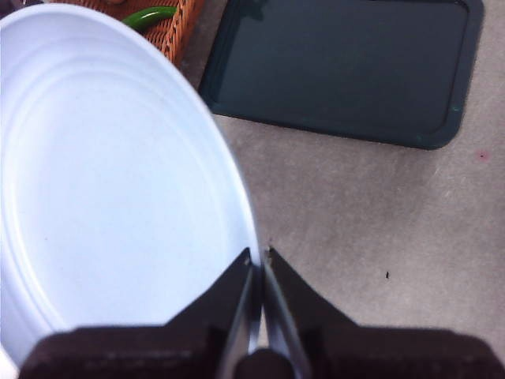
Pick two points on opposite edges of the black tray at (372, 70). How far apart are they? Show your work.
Physical size ≈ 27.0 cm
Opposite edges: (216, 38), (470, 77)
Size in pixels = √((470 - 216)² + (77 - 38)²) = 257 px
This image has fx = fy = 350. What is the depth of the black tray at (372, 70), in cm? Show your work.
Depth = focal length × physical size / size in pixels = 350 × 27.0 / 257 = 36.8 cm
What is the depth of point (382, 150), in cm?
33.8
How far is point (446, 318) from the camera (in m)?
0.291
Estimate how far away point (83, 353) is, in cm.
5.3
